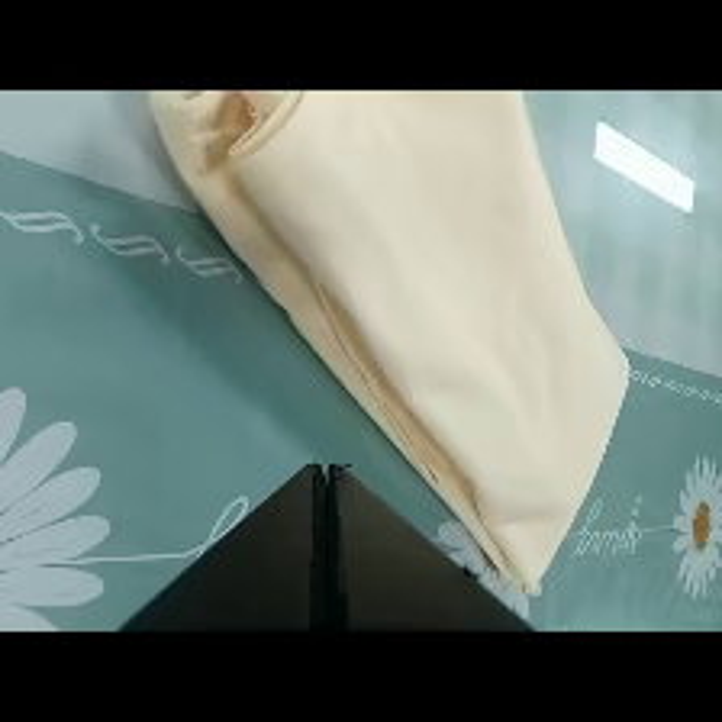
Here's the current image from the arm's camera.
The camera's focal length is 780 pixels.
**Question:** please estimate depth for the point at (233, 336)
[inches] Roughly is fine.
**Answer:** 13 in

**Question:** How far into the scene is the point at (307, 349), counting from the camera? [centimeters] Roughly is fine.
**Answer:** 35 cm

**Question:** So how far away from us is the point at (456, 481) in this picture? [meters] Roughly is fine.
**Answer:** 0.42 m

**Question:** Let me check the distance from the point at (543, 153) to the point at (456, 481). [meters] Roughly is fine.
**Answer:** 0.21 m

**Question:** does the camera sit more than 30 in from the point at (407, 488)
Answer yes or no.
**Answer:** no

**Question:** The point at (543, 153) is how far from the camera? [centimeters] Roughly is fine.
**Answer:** 47 cm

